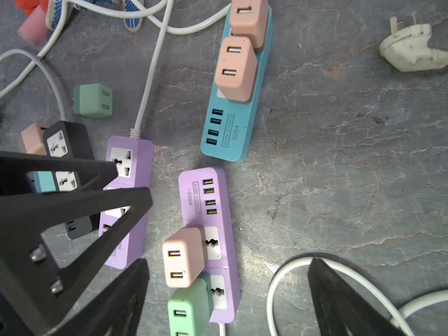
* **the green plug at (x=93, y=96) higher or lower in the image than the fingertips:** higher
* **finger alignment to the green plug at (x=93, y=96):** left: 18.5 cm, then up: 4.5 cm
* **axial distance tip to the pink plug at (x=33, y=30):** 29.0 cm
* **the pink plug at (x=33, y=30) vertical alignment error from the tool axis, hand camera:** up: 12.6 cm
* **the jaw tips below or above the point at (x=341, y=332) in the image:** above
